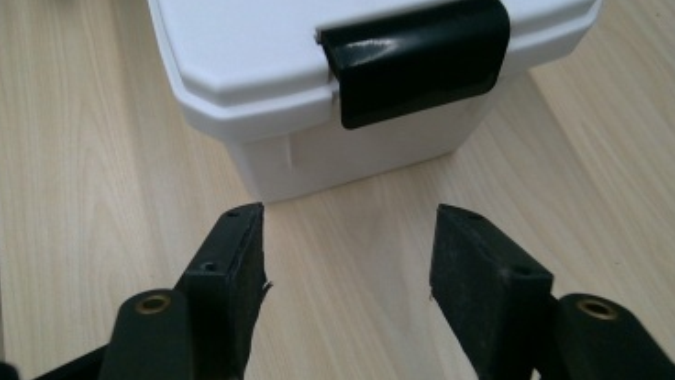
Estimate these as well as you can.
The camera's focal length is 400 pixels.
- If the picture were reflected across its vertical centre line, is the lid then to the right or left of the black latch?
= right
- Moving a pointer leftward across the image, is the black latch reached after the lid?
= no
